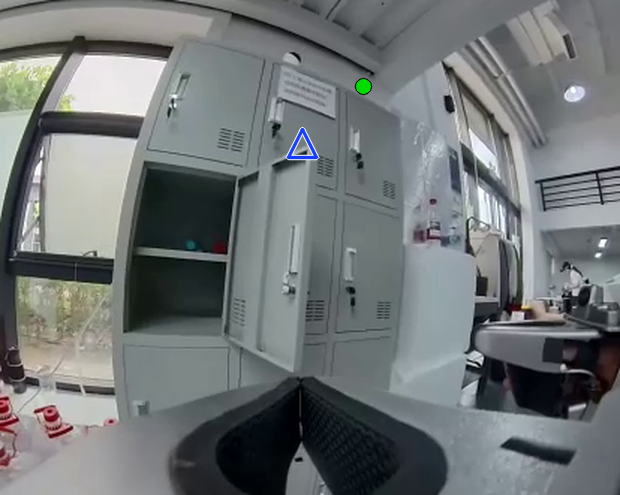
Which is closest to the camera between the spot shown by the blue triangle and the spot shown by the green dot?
spot shown by the blue triangle
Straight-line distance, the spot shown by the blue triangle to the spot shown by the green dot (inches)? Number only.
50.9
